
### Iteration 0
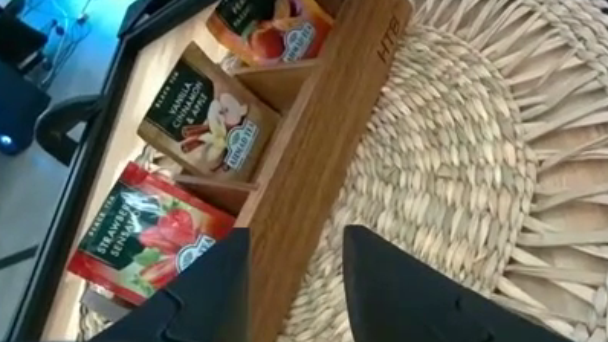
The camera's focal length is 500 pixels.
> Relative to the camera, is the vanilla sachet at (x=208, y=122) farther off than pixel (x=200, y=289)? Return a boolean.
True
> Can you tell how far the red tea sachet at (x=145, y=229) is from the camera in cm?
25.7

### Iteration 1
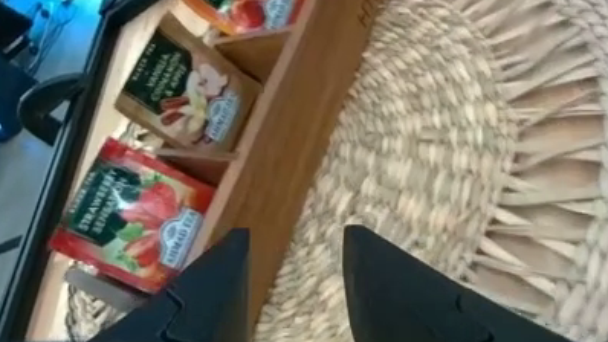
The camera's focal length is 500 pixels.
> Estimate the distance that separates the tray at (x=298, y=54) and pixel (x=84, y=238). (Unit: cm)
14.3
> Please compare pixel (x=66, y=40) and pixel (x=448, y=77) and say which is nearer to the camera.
pixel (x=448, y=77)

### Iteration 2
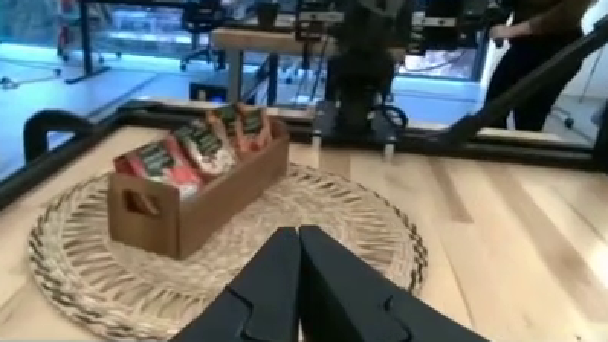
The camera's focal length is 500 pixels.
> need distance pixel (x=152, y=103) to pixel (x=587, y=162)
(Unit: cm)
67.7
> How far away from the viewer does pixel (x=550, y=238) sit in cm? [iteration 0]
20.1
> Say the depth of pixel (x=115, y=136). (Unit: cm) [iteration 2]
71.1
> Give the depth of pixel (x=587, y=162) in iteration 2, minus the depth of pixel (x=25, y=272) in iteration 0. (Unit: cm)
-144.2
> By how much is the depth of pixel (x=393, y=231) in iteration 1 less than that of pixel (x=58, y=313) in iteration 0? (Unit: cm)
14.6
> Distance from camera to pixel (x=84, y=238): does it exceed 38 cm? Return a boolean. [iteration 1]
False
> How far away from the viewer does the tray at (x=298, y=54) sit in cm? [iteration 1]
24.9
